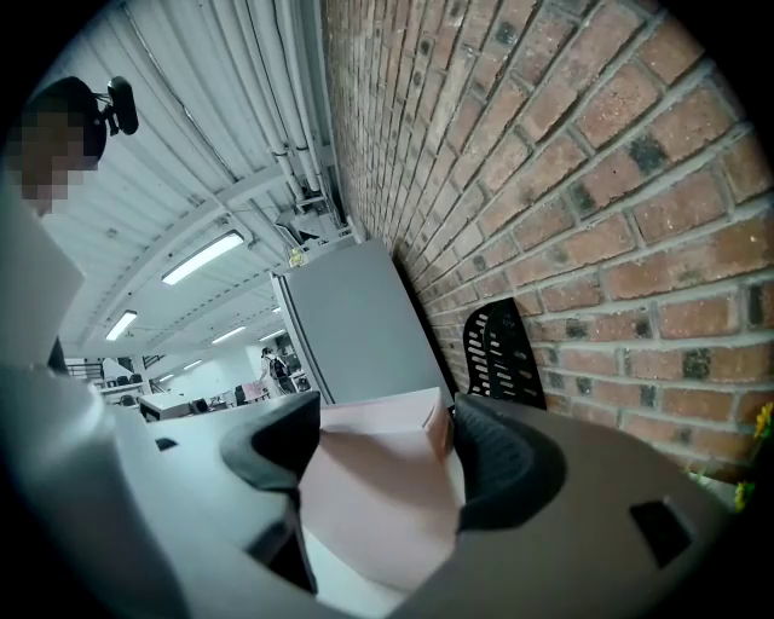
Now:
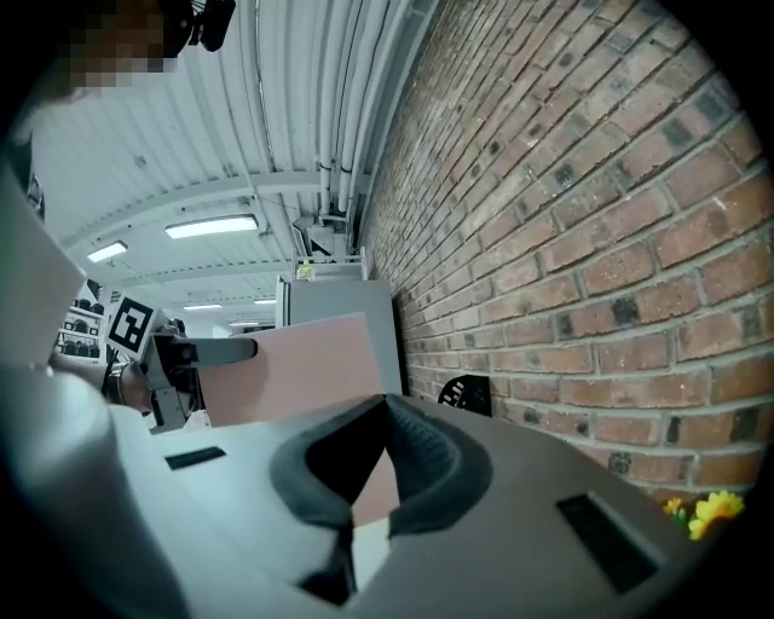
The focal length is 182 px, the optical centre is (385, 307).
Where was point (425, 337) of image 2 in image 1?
[434, 281]
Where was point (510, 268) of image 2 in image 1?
[494, 159]
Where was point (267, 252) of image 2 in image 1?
[264, 259]
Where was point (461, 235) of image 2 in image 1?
[430, 151]
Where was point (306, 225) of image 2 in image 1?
[289, 219]
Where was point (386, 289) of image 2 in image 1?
[383, 248]
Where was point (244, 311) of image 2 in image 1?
[268, 323]
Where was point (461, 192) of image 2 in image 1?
[413, 108]
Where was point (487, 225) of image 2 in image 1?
[451, 125]
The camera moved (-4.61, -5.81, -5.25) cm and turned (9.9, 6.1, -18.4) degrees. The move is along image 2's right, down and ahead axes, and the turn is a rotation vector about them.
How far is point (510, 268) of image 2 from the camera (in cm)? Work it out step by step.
Same point in image 1: (494, 159)
Lens distortion: too large to triangulate
Depth by eye: about 33.8 cm
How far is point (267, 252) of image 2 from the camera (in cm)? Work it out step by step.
Same point in image 1: (264, 259)
Lens distortion: too large to triangulate
Depth by eye: about 272.0 cm
